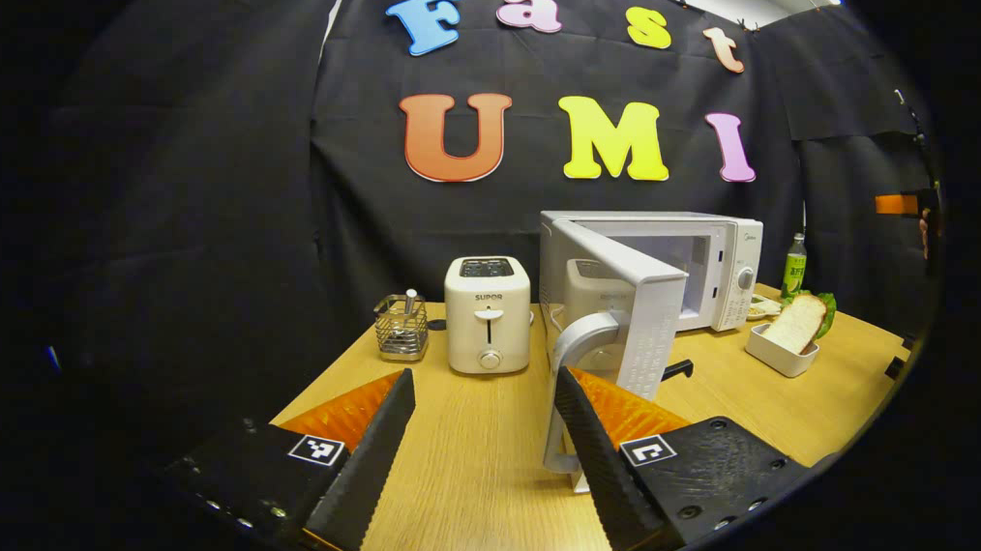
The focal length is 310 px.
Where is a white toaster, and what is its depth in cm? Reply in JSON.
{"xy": [486, 278], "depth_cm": 44.1}
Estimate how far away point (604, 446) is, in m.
0.072
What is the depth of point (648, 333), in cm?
14.7
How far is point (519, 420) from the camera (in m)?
0.317
